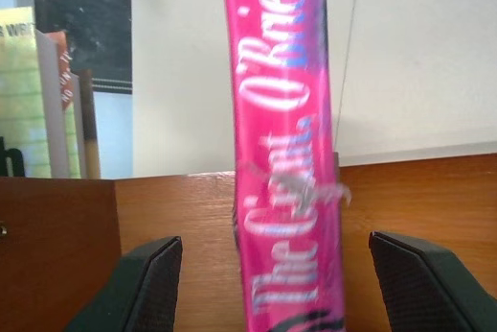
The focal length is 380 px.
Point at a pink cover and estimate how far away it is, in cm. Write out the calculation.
Pixel: (287, 191)
Endpoints: (235, 213), (338, 209)
Size in pixels = √((338 - 235)² + (213 - 209)²) = 103 px
True size ≈ 2.6 cm
Distance from the camera = focal length · true size / size in pixels = 380 · 2.6 / 103 = 9.6 cm
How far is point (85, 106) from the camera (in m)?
0.241
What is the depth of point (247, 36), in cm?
9.2
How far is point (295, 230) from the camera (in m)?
0.092
